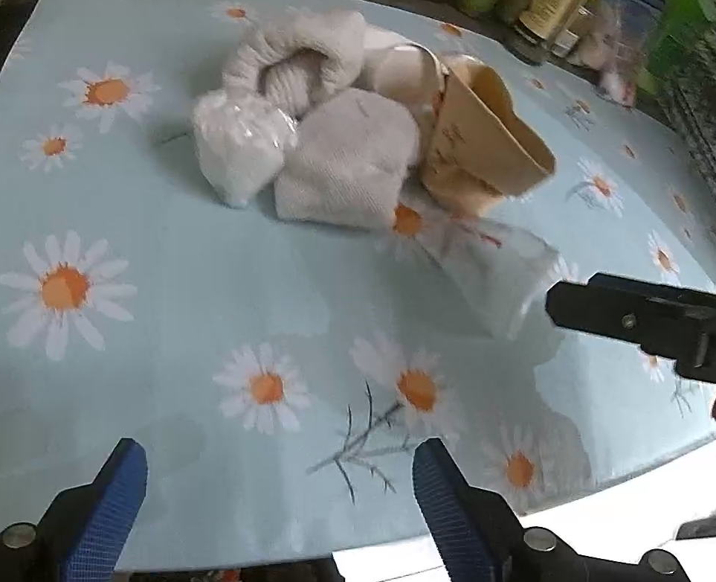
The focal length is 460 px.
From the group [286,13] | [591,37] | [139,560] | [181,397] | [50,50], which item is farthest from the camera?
[591,37]

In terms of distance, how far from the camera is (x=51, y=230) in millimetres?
183

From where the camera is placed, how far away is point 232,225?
0.220 metres

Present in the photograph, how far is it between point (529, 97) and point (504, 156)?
0.237 meters

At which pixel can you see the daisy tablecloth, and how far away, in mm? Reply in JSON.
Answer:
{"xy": [148, 369], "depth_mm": 176}

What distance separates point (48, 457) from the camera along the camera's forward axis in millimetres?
144

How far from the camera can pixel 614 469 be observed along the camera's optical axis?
251mm

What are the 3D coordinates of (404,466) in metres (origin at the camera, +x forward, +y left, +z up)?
(0.201, -0.023, -0.080)

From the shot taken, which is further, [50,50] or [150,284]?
[50,50]

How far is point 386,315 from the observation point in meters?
0.231

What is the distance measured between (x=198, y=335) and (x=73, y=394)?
61 millimetres

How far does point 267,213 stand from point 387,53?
12.2 cm

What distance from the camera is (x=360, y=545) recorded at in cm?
17.9

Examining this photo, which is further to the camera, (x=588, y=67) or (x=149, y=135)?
(x=588, y=67)

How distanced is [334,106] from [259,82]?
0.045m

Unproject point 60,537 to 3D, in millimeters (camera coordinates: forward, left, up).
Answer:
(64, 55, -46)

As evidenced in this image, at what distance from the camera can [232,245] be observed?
21.5 centimetres

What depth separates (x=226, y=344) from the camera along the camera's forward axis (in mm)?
194
